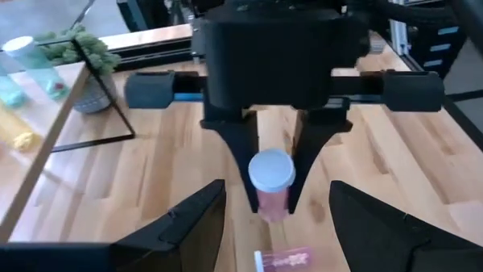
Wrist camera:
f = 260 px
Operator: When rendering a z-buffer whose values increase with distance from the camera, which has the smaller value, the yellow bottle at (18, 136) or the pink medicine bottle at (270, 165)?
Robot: the pink medicine bottle
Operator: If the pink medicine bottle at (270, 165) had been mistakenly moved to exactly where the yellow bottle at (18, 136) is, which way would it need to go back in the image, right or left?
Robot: right
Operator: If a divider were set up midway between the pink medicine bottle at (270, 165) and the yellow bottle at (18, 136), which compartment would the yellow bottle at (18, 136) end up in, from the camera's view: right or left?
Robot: left
